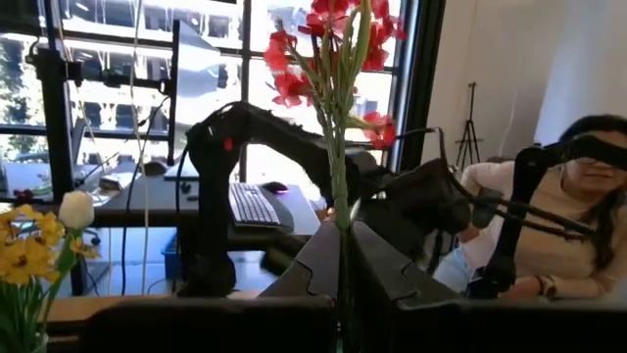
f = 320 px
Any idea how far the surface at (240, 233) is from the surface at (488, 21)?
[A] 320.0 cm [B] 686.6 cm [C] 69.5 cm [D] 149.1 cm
A
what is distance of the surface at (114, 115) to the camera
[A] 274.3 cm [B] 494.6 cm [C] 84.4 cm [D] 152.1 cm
A
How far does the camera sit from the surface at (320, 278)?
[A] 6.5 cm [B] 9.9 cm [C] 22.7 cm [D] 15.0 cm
A
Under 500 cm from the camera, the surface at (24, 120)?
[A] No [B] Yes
B
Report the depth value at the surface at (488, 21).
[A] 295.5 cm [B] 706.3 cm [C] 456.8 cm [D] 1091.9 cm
A
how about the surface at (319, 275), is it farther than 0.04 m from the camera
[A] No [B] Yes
B
